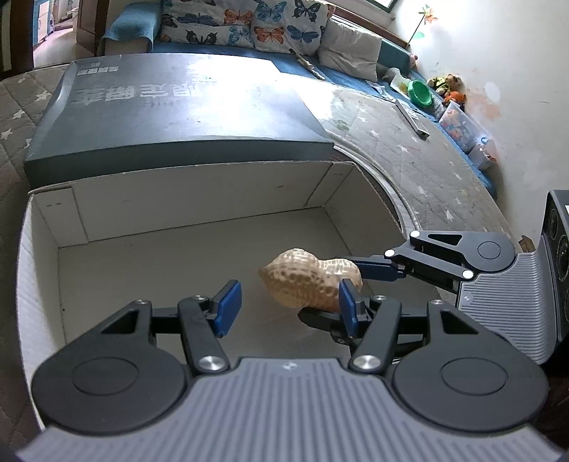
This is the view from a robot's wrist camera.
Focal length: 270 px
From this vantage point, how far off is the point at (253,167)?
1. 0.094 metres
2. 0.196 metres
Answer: 2.
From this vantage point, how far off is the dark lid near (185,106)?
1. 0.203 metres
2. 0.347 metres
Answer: 1.
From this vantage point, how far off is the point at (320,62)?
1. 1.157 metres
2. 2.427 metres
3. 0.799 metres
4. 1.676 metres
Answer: 4.
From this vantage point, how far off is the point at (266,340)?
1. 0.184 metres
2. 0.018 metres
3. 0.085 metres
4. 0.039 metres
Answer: 1.
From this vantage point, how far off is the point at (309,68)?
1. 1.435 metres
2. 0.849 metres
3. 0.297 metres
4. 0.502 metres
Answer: 1.
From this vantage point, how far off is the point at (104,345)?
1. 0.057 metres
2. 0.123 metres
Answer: 1.
